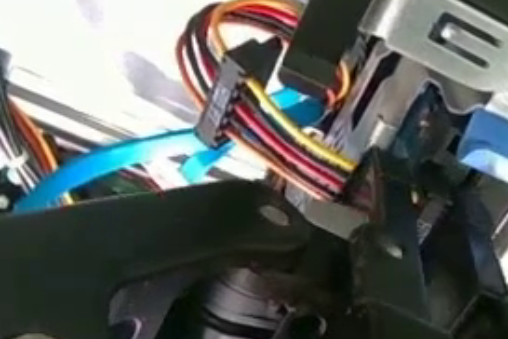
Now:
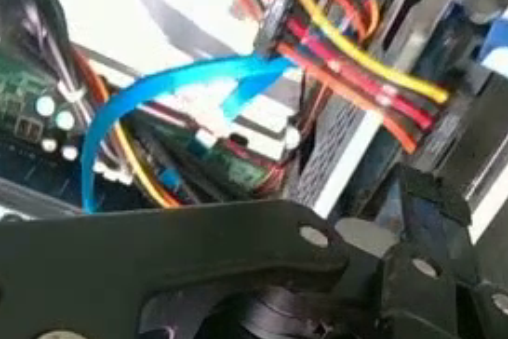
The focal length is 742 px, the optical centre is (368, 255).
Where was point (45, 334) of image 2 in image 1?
on the gripper
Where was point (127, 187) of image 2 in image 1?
hidden
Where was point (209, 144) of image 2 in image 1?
hidden
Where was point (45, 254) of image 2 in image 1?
on the gripper
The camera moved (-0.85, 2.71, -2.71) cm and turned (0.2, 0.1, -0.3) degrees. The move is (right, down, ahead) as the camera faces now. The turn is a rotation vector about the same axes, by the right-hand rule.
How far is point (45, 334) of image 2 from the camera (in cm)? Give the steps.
Same point in image 1: it moves with the camera, so can't triangulate
Depth ≈ 7.2 cm
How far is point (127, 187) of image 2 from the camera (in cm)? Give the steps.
Same point in image 1: hidden, so can't triangulate
Depth ≈ 33.6 cm
